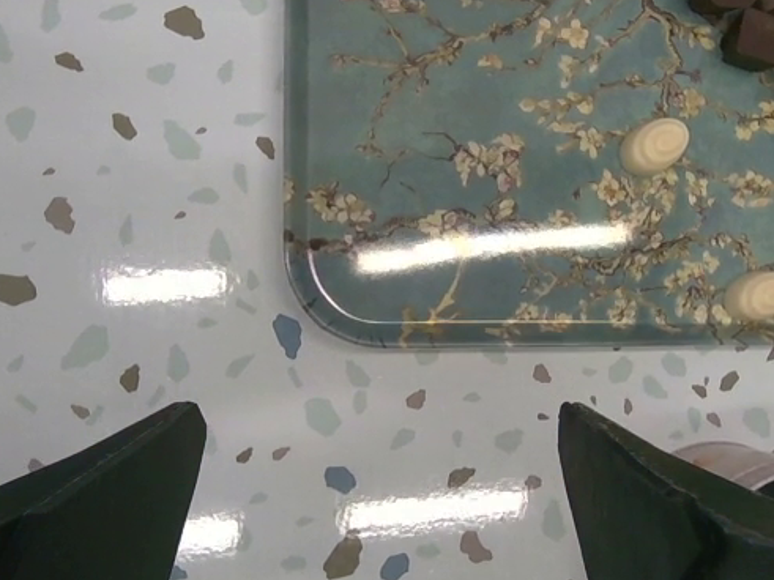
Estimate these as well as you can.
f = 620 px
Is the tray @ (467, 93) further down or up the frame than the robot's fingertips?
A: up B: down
A
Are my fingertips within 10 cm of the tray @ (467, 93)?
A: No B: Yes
A
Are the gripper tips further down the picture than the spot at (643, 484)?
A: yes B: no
B
